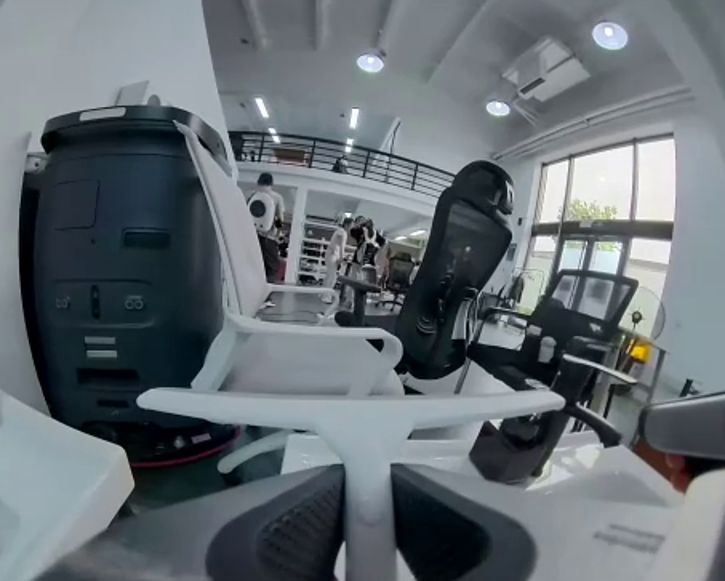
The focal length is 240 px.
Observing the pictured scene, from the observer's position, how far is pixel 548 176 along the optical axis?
4739 mm

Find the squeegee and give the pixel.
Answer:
(352, 402)

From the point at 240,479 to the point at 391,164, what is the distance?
6.002m

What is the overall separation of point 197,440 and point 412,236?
245.42 inches

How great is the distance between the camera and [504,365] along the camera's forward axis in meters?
0.849

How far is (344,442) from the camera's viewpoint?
0.092 meters

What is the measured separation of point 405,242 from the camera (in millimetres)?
6274

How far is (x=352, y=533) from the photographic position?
7.1cm

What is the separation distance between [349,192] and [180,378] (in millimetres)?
5287

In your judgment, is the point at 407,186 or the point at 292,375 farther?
the point at 407,186

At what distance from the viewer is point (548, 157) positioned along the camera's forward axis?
4491 mm

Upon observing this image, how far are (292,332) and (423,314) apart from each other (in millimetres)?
600

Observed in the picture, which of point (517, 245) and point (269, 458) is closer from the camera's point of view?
point (269, 458)

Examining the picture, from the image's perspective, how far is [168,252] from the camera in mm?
509

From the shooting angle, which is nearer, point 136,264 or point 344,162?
point 136,264

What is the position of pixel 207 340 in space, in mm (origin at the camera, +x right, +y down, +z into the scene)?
(-453, 129, 620)

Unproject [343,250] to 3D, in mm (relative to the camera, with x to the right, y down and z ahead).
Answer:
(-309, -656, 3981)

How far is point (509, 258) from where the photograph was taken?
523.8 cm
